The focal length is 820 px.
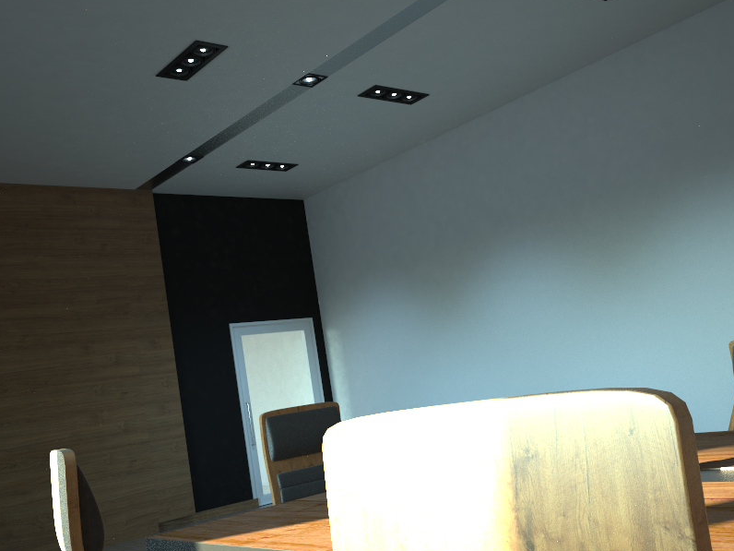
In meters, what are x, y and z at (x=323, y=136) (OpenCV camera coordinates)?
(-0.43, -1.39, 8.30)

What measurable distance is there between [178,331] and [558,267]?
4306 mm

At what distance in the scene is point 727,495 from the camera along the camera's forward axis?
173cm

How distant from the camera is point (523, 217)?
798cm

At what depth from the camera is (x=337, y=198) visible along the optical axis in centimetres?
1022

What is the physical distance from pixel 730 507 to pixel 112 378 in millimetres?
7789

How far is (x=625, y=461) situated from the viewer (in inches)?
21.4

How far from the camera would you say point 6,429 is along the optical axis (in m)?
7.86

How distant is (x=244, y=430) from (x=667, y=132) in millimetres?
5649

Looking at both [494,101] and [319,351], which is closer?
[494,101]

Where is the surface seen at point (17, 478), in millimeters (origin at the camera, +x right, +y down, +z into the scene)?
(-3322, 1931, 7818)

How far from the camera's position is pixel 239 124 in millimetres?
7634

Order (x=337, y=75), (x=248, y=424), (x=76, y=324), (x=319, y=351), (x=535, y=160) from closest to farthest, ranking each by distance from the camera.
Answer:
(x=337, y=75), (x=535, y=160), (x=76, y=324), (x=248, y=424), (x=319, y=351)

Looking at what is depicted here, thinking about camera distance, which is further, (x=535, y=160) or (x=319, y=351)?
(x=319, y=351)

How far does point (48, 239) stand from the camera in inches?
334

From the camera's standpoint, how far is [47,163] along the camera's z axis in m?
7.95

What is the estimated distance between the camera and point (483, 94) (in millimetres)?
7757

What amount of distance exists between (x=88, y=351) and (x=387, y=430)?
27.3 feet

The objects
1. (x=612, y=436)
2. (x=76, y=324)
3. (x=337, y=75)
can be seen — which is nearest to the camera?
(x=612, y=436)

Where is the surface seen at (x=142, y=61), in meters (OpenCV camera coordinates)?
(-1.61, -1.53, 6.05)

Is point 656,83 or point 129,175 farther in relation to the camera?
point 129,175

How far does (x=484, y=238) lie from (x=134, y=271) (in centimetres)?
379

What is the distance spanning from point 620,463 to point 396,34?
5961 millimetres
